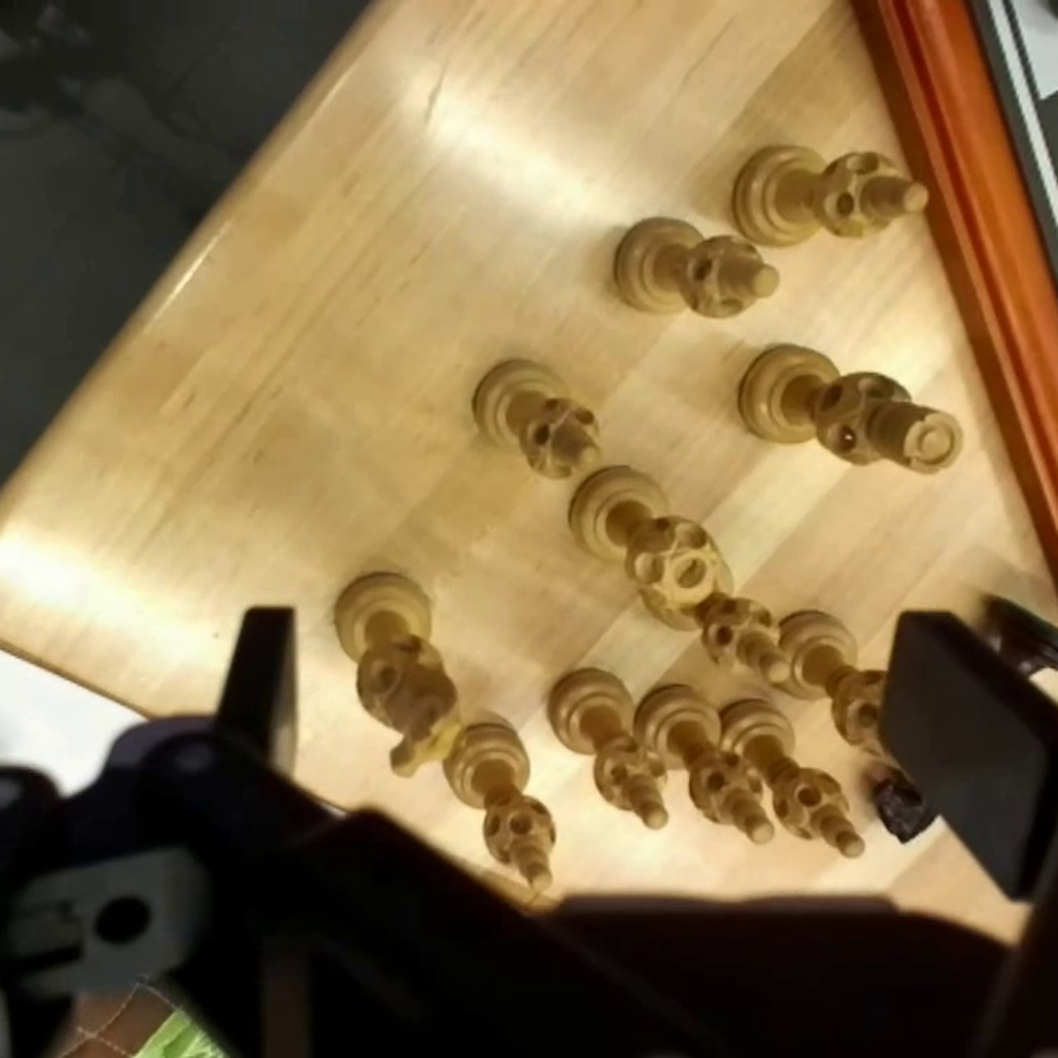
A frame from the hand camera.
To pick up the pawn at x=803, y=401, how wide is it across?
2.3 cm
